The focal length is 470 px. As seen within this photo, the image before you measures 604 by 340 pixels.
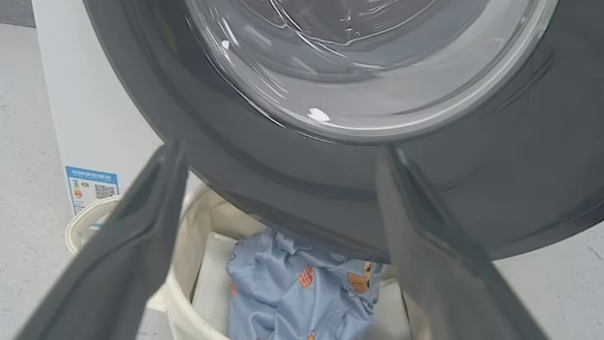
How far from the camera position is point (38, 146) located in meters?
0.854

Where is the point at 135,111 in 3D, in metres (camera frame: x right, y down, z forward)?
(-0.192, -0.067, 0.545)

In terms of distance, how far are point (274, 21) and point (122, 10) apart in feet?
0.504

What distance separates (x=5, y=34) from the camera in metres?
1.125

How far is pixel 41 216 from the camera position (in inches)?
29.12

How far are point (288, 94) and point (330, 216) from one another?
0.142 meters

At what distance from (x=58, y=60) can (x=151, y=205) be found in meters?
0.501

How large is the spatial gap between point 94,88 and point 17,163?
15.53 inches

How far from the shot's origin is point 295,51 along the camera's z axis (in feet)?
1.665

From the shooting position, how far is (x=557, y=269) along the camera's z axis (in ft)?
2.597

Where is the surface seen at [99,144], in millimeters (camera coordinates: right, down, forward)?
(-249, -31, 584)

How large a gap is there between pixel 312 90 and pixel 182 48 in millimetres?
144

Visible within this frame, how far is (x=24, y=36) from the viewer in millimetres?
1118

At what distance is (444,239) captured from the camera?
7.7 cm

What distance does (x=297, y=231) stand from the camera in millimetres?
459

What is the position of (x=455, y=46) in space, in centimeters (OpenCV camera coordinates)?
(16.0, -12.6, 48.1)

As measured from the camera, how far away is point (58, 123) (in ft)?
1.864
